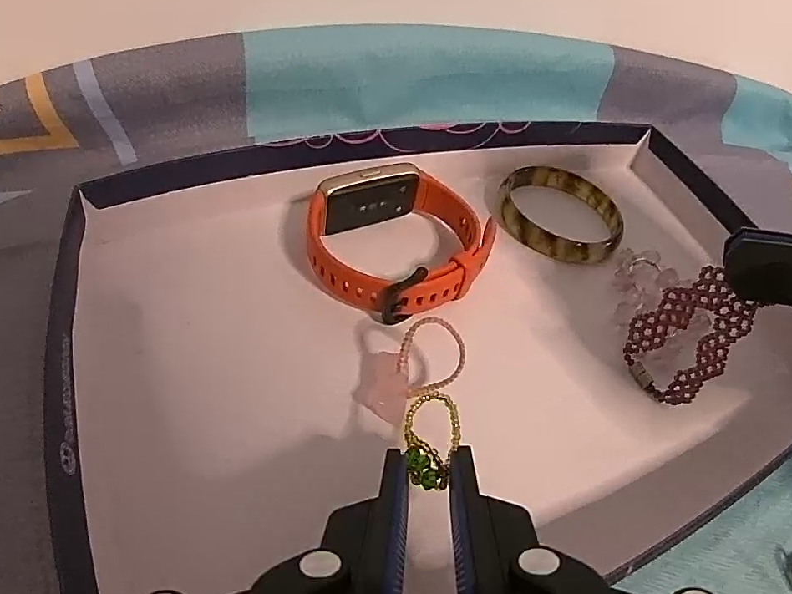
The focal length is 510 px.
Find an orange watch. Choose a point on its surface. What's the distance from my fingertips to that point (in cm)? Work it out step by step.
Where the fingertips would meet: at (422, 467), depth ≈ 13.1 cm
Orange watch: at (357, 200), depth ≈ 19.2 cm
Forward = object depth - fingertip depth = 19.2 - 13.1 = 6.1 cm
Right of the fingertips ≈ -2.5 cm
Down from the fingertips ≈ -8.6 cm
Total distance = √(forward² + right² + down²) = √(6.1² + (-2.5)² + (-8.6)²) = 10.8 cm
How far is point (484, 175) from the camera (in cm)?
23.8
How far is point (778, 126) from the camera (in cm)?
43.3
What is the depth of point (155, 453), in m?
0.133
